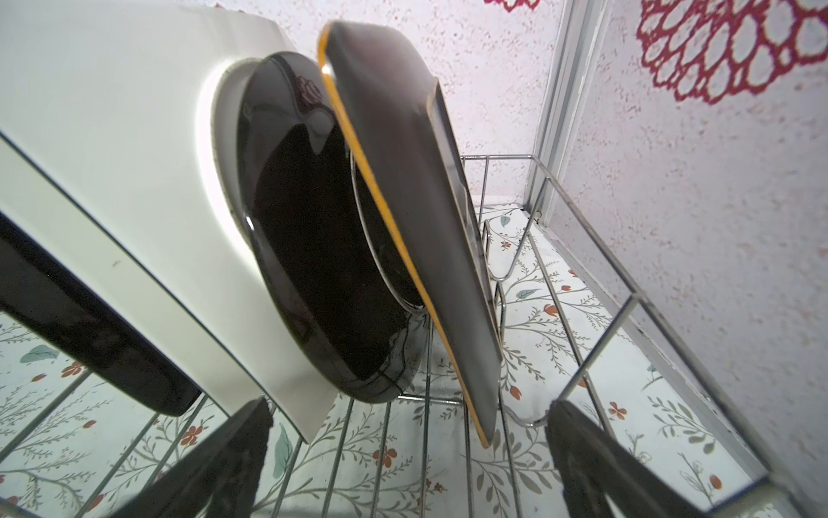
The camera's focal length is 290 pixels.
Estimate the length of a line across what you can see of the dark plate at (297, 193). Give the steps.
Actual span: about 17.0 cm
Edges: (249, 80), (391, 399)
Apparent span = sqrt((391 - 249)^2 + (399 - 80)^2) = 349 px
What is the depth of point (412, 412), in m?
0.216
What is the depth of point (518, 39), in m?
0.402
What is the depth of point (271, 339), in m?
0.143
